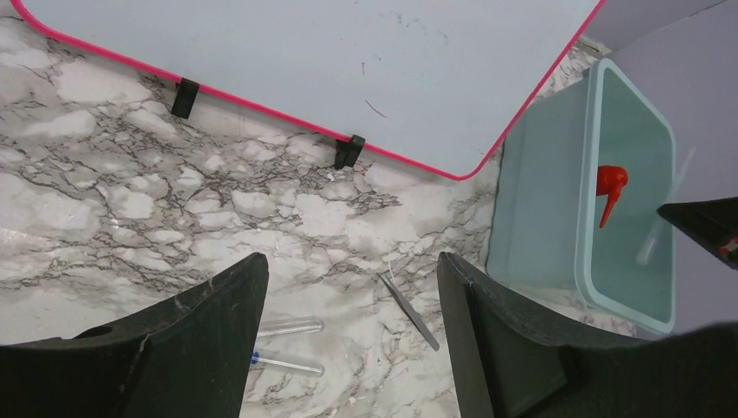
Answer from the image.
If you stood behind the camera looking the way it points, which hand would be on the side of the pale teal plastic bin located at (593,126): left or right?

right

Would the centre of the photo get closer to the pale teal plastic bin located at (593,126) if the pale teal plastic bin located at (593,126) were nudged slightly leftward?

yes

